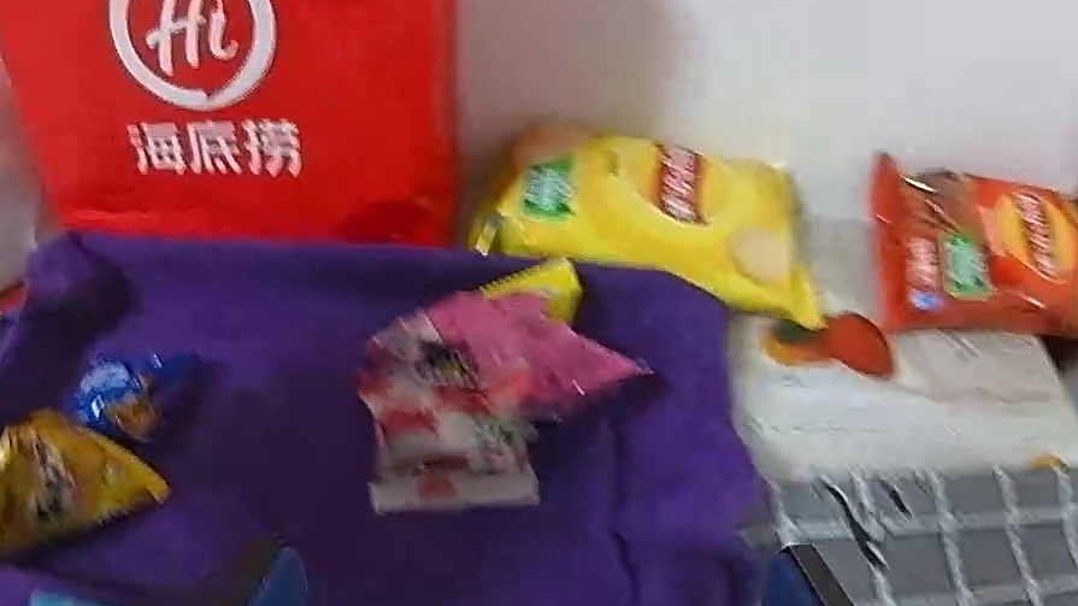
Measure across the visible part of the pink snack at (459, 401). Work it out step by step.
Actual span ~ 9.3 cm
Edges: (366, 408), (610, 391)
Span in pixels = sqrt((610 - 366)**2 + (408 - 391)**2) = 245 px
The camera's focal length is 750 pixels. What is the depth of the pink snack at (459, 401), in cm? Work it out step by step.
Distance from the camera = focal length * actual span / span in pixels = 750 * 9.3 / 245 = 28.5 cm
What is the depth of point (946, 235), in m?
0.397
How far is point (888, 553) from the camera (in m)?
0.292
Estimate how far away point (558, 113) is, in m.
0.432
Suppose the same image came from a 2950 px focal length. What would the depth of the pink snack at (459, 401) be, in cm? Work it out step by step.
Distance from the camera = focal length * actual span / span in pixels = 2950 * 9.3 / 245 = 112.0 cm
